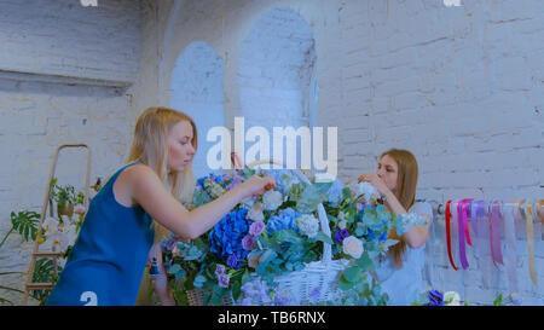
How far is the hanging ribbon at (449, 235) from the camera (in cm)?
182.8
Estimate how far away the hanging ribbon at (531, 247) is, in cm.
154.5
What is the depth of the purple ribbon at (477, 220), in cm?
172.0
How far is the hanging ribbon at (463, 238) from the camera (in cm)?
177.1
